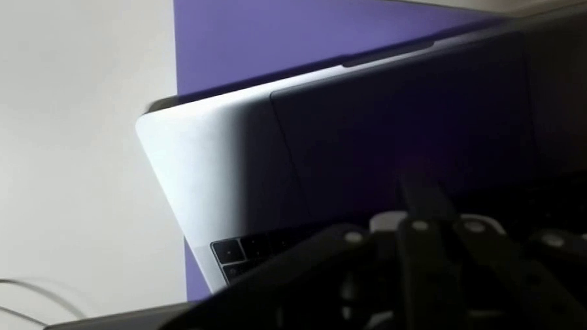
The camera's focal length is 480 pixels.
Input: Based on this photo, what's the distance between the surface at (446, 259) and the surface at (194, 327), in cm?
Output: Approximately 5.4 cm.
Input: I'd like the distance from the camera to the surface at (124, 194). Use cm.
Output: Roughly 32.0 cm.
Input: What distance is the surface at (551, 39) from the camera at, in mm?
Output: Estimated at 232 mm.
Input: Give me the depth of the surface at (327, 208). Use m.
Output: Maybe 0.293 m.
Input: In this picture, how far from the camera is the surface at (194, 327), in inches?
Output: Around 3.6 in.
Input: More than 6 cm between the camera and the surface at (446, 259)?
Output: yes
